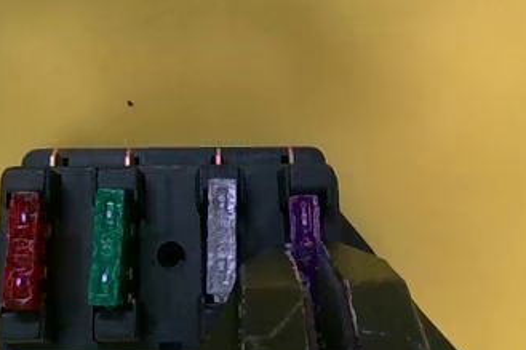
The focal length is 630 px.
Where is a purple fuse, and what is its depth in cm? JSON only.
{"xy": [304, 221], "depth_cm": 11.6}
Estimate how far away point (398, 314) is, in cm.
7.3
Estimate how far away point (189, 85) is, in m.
0.153
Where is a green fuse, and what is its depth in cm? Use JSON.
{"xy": [109, 248], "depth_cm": 11.6}
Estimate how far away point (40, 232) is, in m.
0.119
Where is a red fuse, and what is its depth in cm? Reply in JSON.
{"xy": [23, 251], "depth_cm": 11.7}
